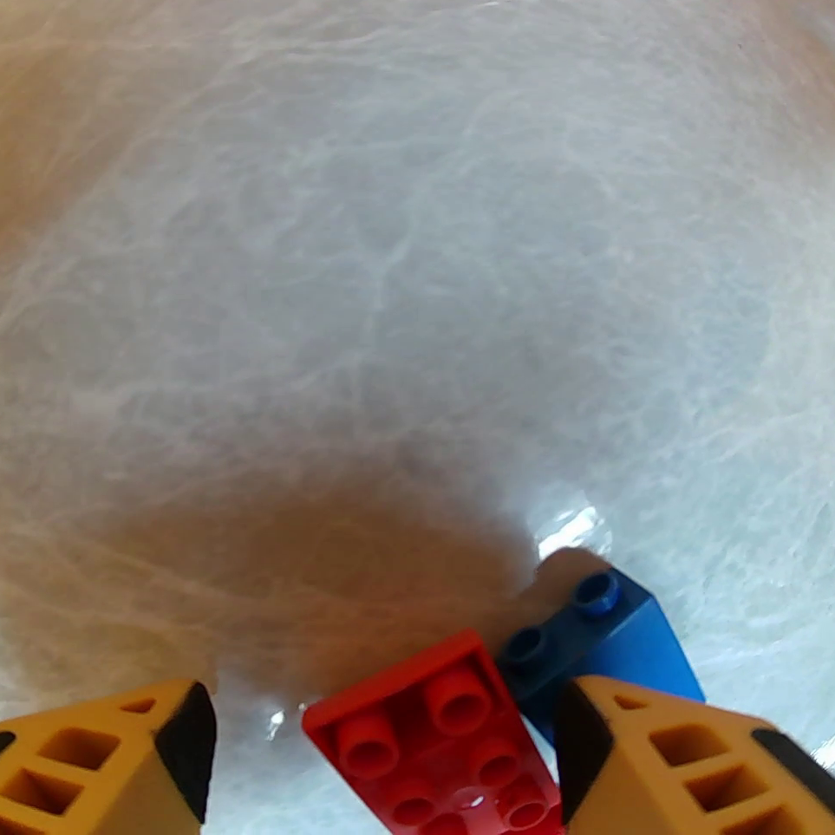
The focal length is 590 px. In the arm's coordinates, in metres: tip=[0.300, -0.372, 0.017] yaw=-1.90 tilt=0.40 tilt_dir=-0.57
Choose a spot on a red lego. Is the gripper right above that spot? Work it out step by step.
Red lego: at (431, 744)
Spot straight below the gripper: (339, 680)
Offset right in the image ≈ 0.015 m
Offset up in the image ≈ -0.011 m
Image right, in the arm's axes = (cos(yaw), sin(yaw)) = (cos(-1.90), sin(-1.90)) = (-0.323, -0.946)
Image up, in the arm's axes = (-sin(yaw), cos(yaw)) = (0.946, -0.323)
Move = offset right · image right + offset up · image up = 0.015 · (-0.323, -0.946) + (-0.011) · (0.946, -0.323) = (-0.015, -0.011) m
Goal = tip + move = (0.300, -0.372) + (-0.015, -0.011) = (0.285, -0.383) m
Length of the move = √((-0.015)² + (-0.011)²) = 0.019 m
Lined up (within 0.02 m)? 0.019 < 0.02, so yes
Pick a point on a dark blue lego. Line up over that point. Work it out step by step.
Dark blue lego: at (616, 633)
Spot straight below the gripper: (339, 680)
Offset right in the image ≈ 0.049 m
Offset up in the image ≈ 0.006 m
Image right, in the arm's axes = (cos(yaw), sin(yaw)) = (cos(-1.90), sin(-1.90)) = (-0.323, -0.946)
Image up, in the arm's axes = (-sin(yaw), cos(yaw)) = (0.946, -0.323)
Move = offset right · image right + offset up · image up = 0.049 · (-0.323, -0.946) + 0.006 · (0.946, -0.323) = (-0.010, -0.048) m
Goal = tip + move = (0.300, -0.372) + (-0.010, -0.048) = (0.290, -0.420) m
Length of the move = √((-0.010)² + (-0.048)²) = 0.049 m
Lined up already (within 0.02 m)? 0.049 ≥ 0.02, so no
